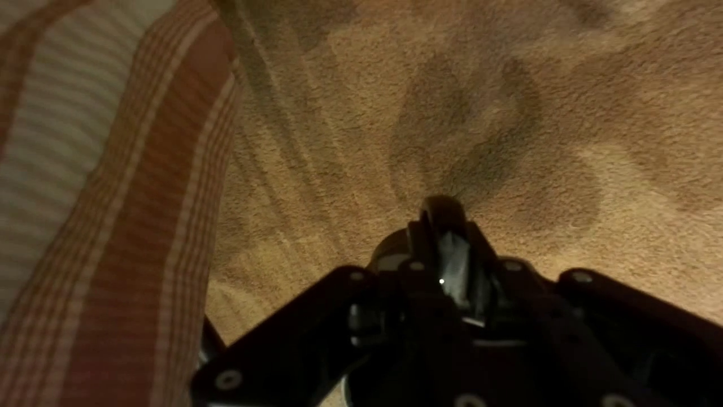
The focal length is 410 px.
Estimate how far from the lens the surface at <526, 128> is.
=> approximately 25cm
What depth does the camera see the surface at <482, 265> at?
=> approximately 13cm
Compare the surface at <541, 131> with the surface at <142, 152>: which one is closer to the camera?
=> the surface at <142, 152>
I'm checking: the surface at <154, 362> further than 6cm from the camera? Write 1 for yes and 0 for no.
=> 1
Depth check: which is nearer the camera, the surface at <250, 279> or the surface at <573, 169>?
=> the surface at <573, 169>
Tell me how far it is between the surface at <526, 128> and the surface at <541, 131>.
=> approximately 1cm
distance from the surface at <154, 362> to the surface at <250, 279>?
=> approximately 22cm
